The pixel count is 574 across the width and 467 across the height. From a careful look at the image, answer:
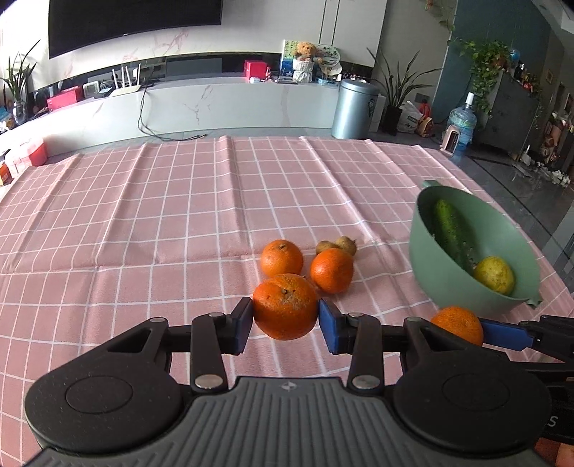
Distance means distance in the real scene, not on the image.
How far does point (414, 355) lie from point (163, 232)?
1.024 ft

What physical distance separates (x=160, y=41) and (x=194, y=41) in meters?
0.233

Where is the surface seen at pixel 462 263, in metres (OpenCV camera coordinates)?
(0.208, 0.028, 0.270)

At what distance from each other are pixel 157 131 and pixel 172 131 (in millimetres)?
98

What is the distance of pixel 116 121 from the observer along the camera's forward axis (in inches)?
50.90

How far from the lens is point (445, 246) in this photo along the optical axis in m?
0.291

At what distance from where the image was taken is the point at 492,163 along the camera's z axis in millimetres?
2071

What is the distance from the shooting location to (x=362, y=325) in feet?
0.315

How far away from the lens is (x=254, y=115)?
1.576 metres

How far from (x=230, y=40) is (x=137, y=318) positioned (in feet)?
5.958

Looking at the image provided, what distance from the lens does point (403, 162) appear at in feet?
1.824

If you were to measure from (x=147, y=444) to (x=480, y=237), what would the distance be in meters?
0.438

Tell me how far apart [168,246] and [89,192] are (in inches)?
8.75

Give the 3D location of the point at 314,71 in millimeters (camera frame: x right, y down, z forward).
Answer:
(185, -1186, 1609)

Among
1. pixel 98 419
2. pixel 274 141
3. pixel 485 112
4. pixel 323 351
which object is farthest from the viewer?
pixel 485 112

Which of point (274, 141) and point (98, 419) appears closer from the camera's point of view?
point (98, 419)

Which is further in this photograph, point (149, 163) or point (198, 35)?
point (198, 35)

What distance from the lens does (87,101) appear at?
45.98 inches

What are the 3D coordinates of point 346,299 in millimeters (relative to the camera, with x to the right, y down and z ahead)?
(62, 63, 274)

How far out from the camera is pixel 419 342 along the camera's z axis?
0.075 meters

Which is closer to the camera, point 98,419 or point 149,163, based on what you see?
point 98,419

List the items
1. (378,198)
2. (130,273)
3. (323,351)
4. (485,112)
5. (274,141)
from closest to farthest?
(323,351) < (130,273) < (378,198) < (274,141) < (485,112)

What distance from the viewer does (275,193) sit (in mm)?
398
